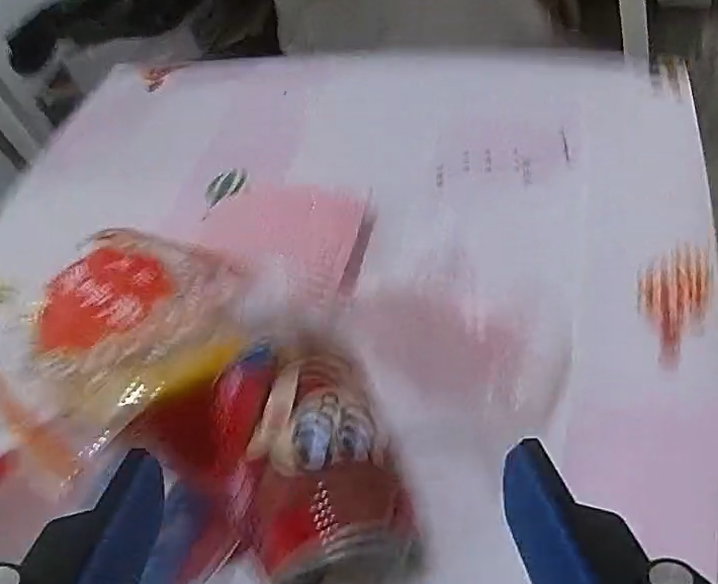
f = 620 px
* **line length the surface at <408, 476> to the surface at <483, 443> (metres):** 0.03
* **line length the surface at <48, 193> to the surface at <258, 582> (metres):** 0.45
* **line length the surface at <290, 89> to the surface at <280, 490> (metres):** 0.38
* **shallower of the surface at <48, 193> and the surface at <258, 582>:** surface at <258, 582>
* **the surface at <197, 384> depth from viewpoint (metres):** 0.24
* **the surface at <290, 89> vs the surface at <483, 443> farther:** surface at <290, 89>
